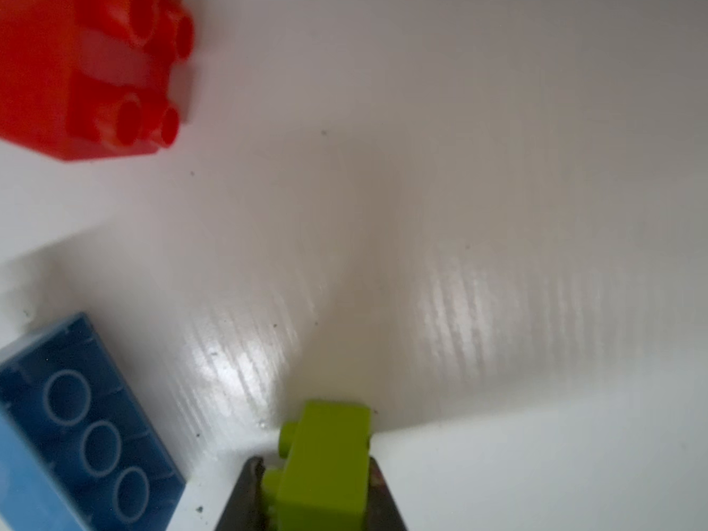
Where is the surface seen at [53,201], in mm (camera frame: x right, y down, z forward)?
(-74, -15, 79)

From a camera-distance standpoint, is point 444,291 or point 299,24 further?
point 444,291

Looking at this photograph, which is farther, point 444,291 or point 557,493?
point 557,493

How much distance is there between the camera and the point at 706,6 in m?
0.083

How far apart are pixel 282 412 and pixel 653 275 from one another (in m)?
0.102

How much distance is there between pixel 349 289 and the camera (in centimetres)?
9.4

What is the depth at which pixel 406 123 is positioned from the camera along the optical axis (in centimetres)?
8.4

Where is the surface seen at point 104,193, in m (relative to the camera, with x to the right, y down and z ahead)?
(-0.061, -0.016, 0.080)

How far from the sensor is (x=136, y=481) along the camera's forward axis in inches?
3.55

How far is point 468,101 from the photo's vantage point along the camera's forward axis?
0.274 feet

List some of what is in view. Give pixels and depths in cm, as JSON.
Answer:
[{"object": "red brick", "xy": [59, 60], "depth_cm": 5.0}, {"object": "light blue brick", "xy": [53, 452], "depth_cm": 7.4}, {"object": "lime brick", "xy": [323, 480], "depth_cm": 7.7}]

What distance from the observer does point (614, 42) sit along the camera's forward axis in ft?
0.273

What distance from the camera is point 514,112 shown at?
85 millimetres

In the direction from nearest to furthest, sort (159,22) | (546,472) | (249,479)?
1. (159,22)
2. (249,479)
3. (546,472)

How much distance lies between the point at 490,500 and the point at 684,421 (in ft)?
0.188

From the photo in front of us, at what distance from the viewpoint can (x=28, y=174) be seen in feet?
0.251

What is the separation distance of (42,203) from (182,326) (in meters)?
0.044
